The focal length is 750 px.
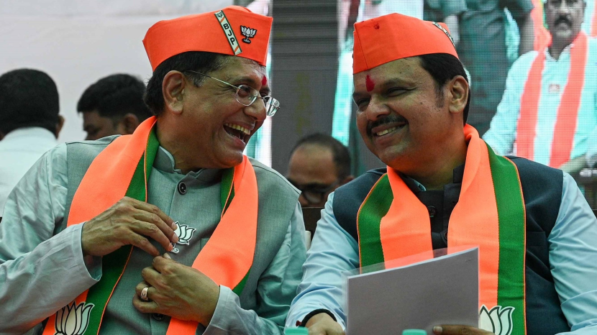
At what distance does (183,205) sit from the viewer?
272 cm

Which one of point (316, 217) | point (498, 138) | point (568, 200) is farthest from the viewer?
point (498, 138)

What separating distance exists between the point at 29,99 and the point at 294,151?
1.60m

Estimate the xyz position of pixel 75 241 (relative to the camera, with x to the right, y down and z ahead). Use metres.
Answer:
(-0.72, 0.24, 2.40)

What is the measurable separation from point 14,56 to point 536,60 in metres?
3.10

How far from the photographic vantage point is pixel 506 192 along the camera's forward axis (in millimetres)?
2539

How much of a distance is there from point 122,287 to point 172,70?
0.87 metres

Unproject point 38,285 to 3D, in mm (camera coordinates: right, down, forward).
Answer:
(-833, 377, 2389)

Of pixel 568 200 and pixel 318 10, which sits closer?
pixel 568 200

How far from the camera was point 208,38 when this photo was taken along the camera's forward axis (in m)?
2.86

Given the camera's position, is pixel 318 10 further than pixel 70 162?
Yes

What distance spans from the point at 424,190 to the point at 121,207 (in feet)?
3.50

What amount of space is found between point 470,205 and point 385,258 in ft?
1.10

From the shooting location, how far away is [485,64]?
4309 millimetres

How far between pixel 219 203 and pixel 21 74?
2.34 m

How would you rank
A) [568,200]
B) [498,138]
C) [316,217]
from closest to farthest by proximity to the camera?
1. [568,200]
2. [316,217]
3. [498,138]

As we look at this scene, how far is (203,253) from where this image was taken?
8.46ft

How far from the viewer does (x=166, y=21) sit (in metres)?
2.97

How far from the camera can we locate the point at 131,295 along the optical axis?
253 centimetres

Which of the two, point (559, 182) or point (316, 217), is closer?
point (559, 182)

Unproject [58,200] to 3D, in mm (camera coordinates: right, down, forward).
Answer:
(-842, 117, 2617)

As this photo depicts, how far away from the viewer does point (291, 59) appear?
4465mm

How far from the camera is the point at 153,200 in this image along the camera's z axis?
8.98 ft
